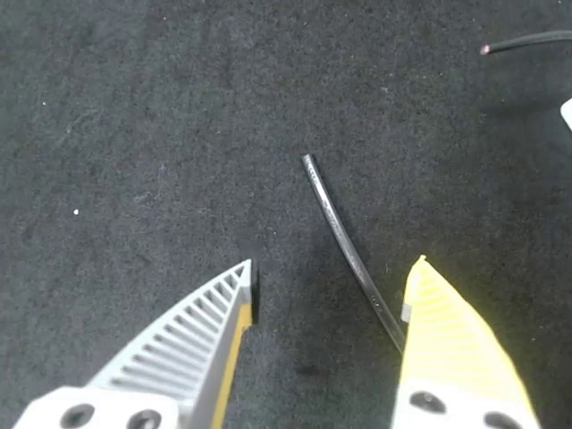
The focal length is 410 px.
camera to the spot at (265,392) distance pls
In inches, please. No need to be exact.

Around 6 in.

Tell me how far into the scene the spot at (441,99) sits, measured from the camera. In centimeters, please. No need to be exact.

Around 17 cm.

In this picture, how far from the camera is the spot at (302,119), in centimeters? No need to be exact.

Around 17 cm.

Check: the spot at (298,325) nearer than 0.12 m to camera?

No.

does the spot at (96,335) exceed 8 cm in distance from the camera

Yes.

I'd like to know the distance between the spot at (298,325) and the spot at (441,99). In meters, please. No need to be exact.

Around 0.11 m.

